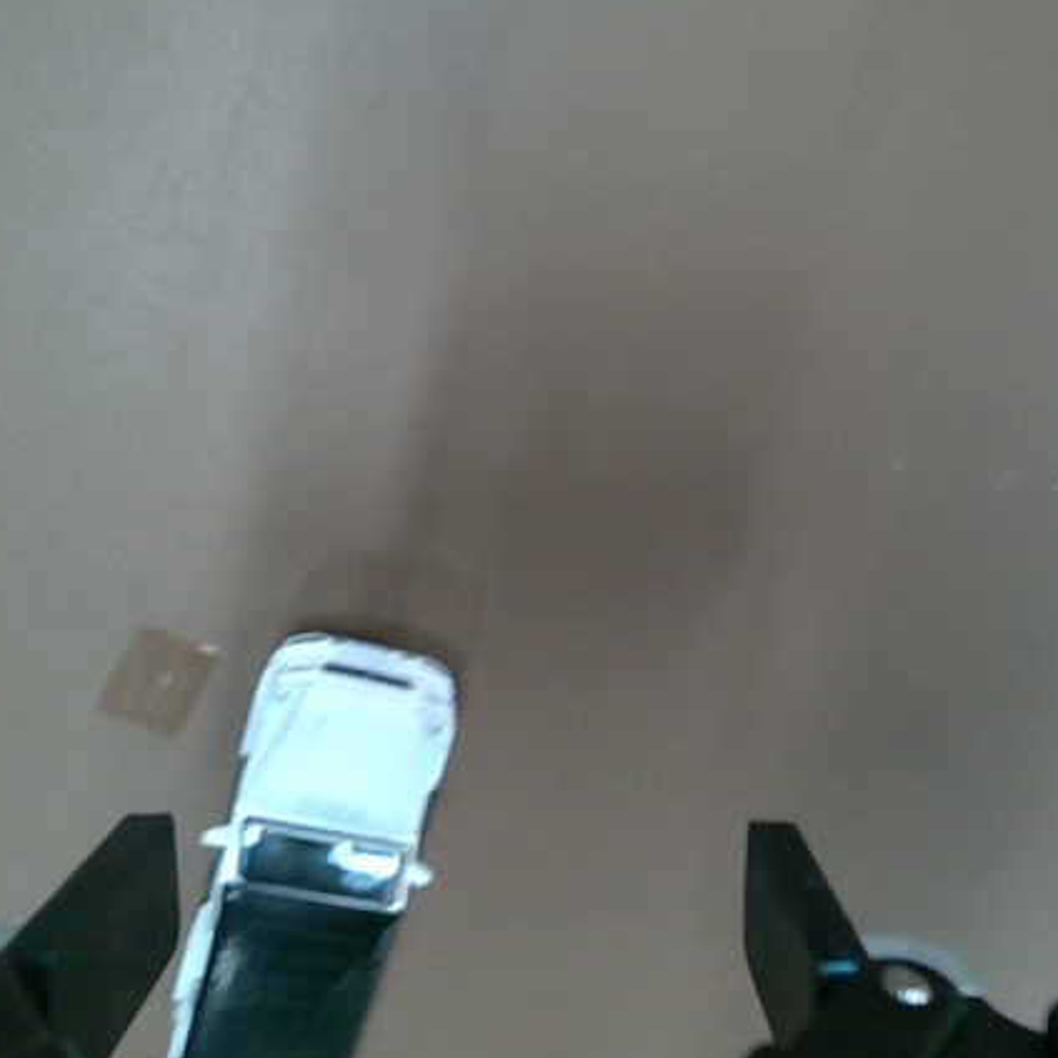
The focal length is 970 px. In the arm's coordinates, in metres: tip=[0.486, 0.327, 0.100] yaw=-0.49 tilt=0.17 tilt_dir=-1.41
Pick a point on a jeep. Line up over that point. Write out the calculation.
Jeep: pixel (323, 851)
Where the gripper would land: (450, 613)
Offset right in the image ~ -0.032 m
Offset up in the image ~ -0.042 m
Image right, in the arm's axes = (cos(yaw), sin(yaw)) = (cos(-0.49), sin(-0.49)) = (0.882, -0.471)
Image up, in the arm's axes = (-sin(yaw), cos(yaw)) = (0.471, 0.882)
Move = offset right * image right + offset up * image up = -0.032 * (0.882, -0.471) + (-0.042) * (0.471, 0.882) = (-0.048, -0.022) m
Target = tip + move = (0.486, 0.327) + (-0.048, -0.022) = (0.438, 0.305) m
Distance to move = sqrt((-0.048)**2 + (-0.022)**2) = 0.053 m
Lined up to begin with (within 0.02 m)? 0.053 >= 0.02, so no
